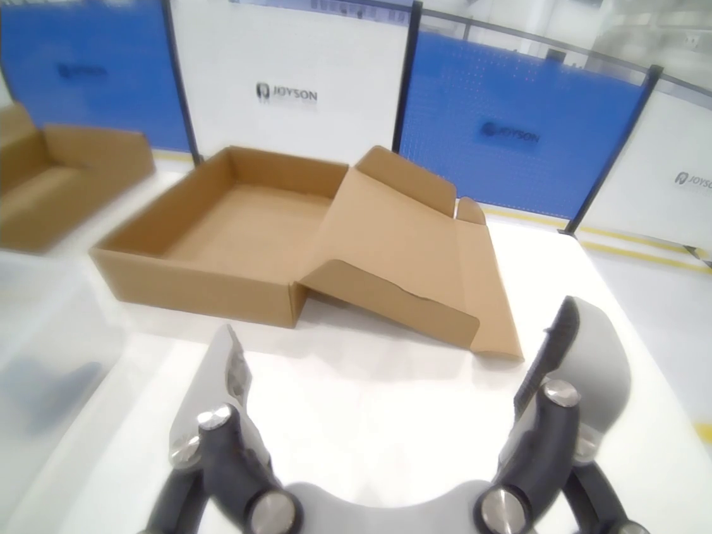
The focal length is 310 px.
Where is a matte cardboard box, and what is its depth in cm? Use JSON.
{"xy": [254, 230], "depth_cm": 45.3}
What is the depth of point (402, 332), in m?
0.357
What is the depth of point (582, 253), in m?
0.564
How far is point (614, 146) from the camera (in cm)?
208.9
